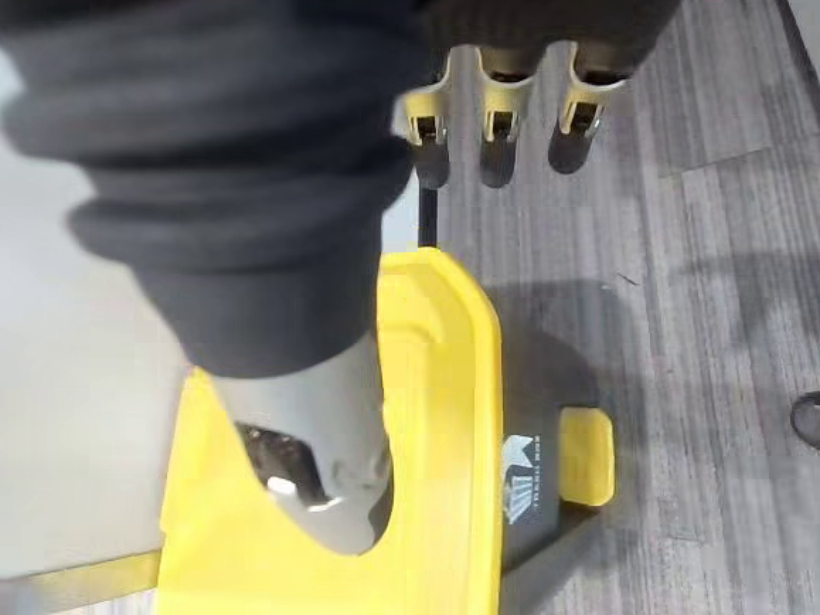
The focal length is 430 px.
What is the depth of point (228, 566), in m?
0.330
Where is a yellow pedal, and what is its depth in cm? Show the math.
Position in the image: (585, 427)
Endpoints: (587, 408), (587, 505)
Span in the image = 505 - 408 = 97 px
Actual span ≈ 12.2 cm
Distance from the camera = focal length * actual span / span in the image = 430 * 12.2 / 97 = 54.1 cm
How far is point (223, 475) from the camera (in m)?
0.356
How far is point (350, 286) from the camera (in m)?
0.058
